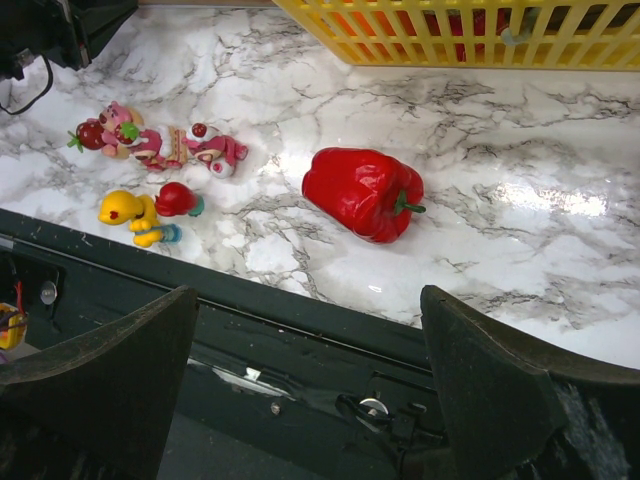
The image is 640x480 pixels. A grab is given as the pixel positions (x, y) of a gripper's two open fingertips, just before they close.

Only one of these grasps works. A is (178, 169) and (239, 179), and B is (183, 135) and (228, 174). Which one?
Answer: B

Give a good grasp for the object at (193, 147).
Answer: [[197, 182], [228, 110]]

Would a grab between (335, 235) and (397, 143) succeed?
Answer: Yes

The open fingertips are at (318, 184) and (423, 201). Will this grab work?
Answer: No

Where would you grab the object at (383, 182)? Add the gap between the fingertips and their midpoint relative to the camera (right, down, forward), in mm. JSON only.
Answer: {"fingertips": [[335, 233], [390, 144]], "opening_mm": 84, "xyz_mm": [32, -42, 318]}

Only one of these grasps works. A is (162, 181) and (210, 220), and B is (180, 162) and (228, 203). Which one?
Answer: A

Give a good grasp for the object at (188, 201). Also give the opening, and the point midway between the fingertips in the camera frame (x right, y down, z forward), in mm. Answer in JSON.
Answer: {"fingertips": [[178, 178], [194, 227]], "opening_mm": 56, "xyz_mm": [-141, -41, 405]}

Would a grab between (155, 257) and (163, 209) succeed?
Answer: Yes

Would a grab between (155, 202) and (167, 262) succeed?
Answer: Yes

